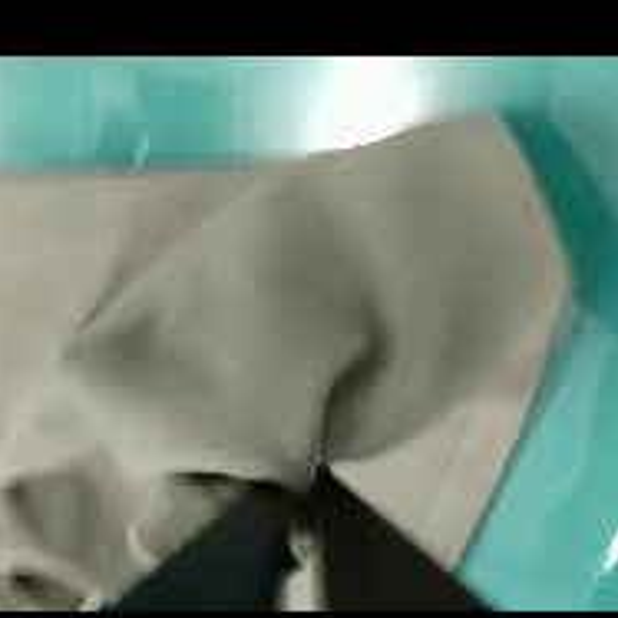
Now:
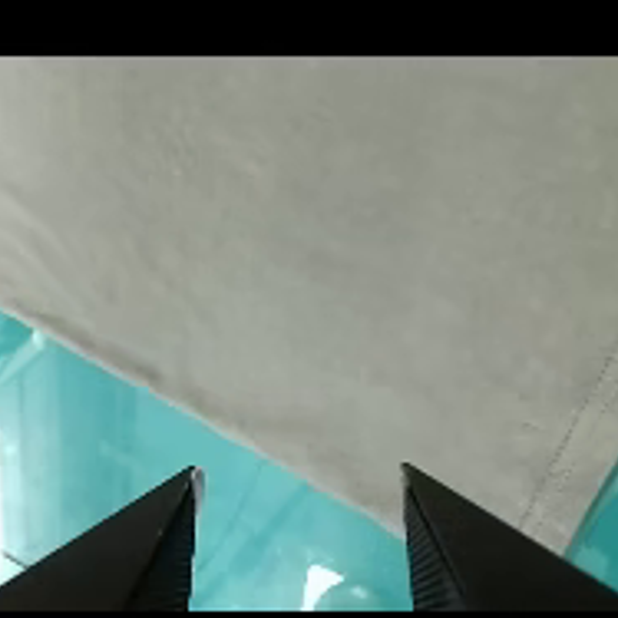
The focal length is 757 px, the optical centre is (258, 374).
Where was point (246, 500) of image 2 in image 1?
out of view
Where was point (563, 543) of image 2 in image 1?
out of view
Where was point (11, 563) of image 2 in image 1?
out of view
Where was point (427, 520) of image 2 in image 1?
on the gripper
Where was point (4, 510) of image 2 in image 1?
out of view
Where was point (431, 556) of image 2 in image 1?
on the gripper
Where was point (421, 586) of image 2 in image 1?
on the gripper
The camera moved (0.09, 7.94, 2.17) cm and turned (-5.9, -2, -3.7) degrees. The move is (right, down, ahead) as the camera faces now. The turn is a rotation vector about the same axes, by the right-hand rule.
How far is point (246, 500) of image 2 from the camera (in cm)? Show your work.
Match in image 1: out of view, so can't triangulate
Estimated depth ≈ 39.4 cm
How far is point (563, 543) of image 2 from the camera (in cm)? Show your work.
Match in image 1: out of view, so can't triangulate
Estimated depth ≈ 31.7 cm
